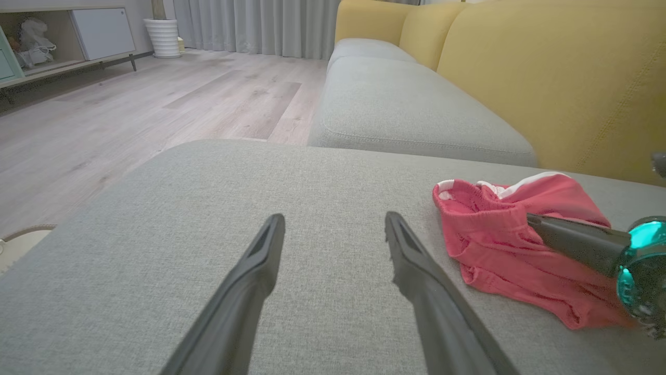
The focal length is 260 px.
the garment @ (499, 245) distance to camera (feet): 0.7
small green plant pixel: No small green plant in this image
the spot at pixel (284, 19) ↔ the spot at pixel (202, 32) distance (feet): 3.7
